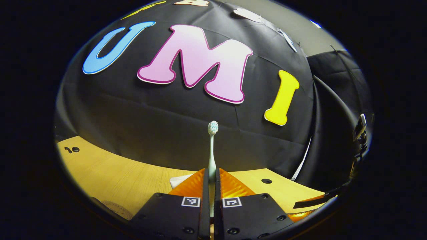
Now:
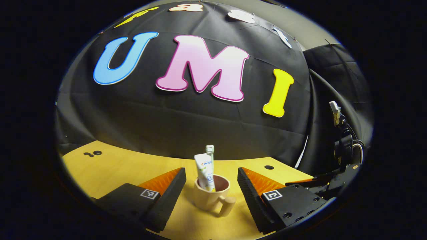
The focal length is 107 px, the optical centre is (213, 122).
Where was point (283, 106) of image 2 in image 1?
[286, 113]
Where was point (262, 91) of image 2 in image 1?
[265, 94]
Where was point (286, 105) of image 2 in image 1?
[289, 112]
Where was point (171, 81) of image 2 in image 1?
[156, 71]
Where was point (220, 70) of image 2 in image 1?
[218, 63]
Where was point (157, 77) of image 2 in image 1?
[141, 66]
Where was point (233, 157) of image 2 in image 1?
[226, 167]
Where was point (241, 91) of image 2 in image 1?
[241, 91]
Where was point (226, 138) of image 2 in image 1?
[218, 148]
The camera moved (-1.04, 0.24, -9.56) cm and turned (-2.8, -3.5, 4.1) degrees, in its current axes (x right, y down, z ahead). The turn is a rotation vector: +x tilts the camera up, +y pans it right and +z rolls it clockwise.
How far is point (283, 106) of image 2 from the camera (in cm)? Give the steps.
Match in image 1: (286, 113)
Lens distortion: too large to triangulate
Depth ≈ 52.7 cm
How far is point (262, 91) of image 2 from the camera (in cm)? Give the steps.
Match in image 1: (265, 94)
Lens distortion: too large to triangulate
Depth ≈ 47.7 cm
